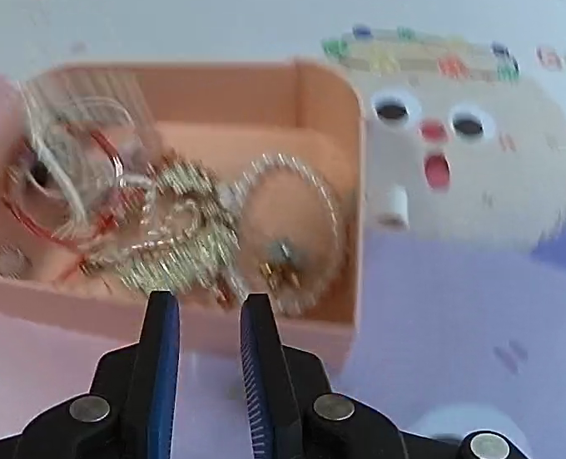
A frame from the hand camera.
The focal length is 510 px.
How far is the spot at pixel (349, 439) from me, looking through this camera (centimeters)? Just the number.
=> 6.7
Camera-to-spot at pixel (494, 177) range (centimeters)? Just the number.
=> 25.5
distance from the spot at pixel (504, 298) to the spot at pixel (349, 439) (centimeters)? Just the number.
=> 17.8
